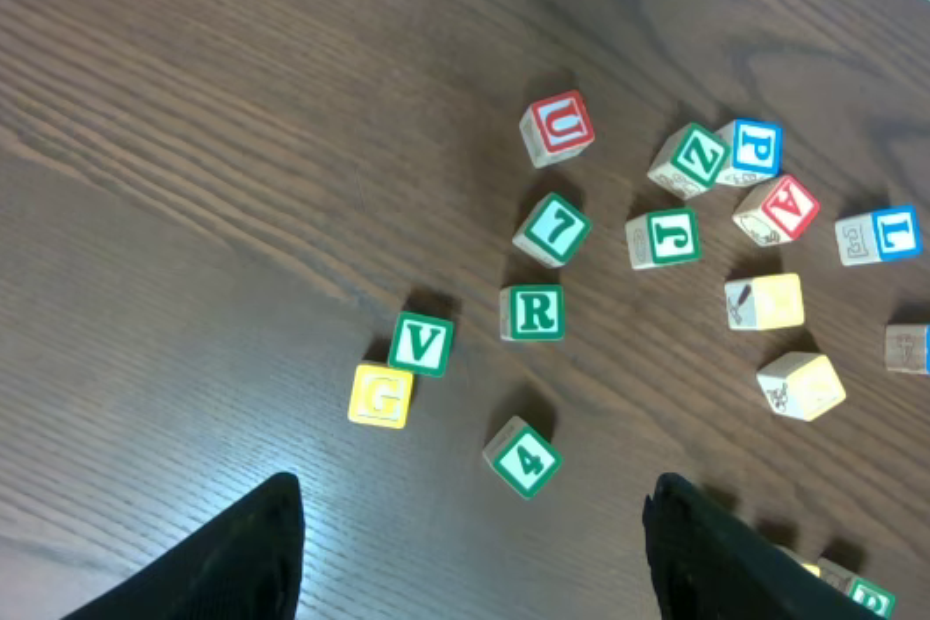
**is the green-framed cube at (425, 332) thinner than 2 cm across**
No

**Do you know how wide the yellow-faced cube at (379, 397) is? Reply in plain English.**
For the yellow-faced cube at (379, 397), the width is 2.9 cm.

**How far is the green-framed cube at (425, 332) from where the picture was taken? Reply in plain English.**
From where the picture was taken, the green-framed cube at (425, 332) is about 30.5 cm away.

